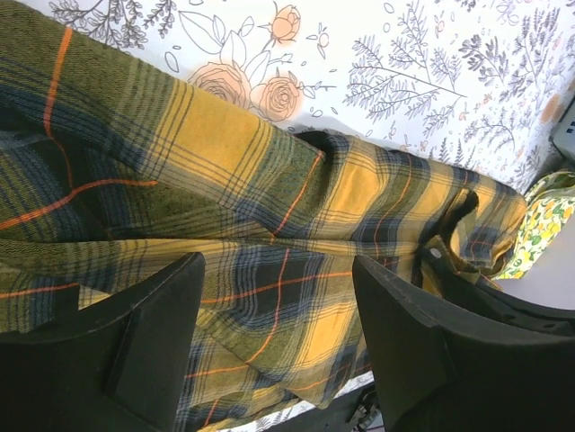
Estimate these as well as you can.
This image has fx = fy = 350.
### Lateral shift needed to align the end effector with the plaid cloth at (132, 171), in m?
left 0.062

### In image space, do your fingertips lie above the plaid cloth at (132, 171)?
no

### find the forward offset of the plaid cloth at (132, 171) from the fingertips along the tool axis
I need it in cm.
2.9

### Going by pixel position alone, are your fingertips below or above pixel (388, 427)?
above

